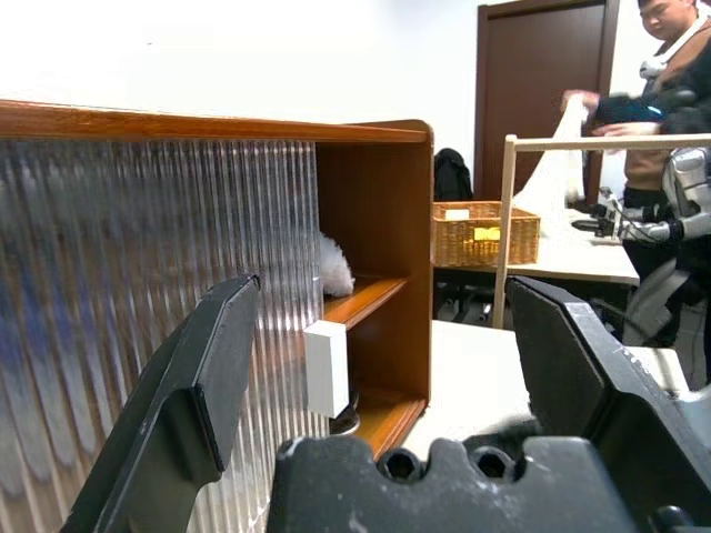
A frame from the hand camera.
Looking through the camera, the white handle at [326, 365] is about 13.1 in away.
The straight-line distance between the white handle at [326, 365] and the wicker basket at [484, 232] is 32.0 in.
The wicker basket at [484, 232] is at a depth of 41.6 in.
As far as I can tell, the spot at [143, 190] is 7.8 in from the camera.
The camera sees the spot at [530, 267] at a depth of 40.8 in.
In the real scene, the spot at [530, 267] and the spot at [246, 202] are separated by 35.8 in, point to point.
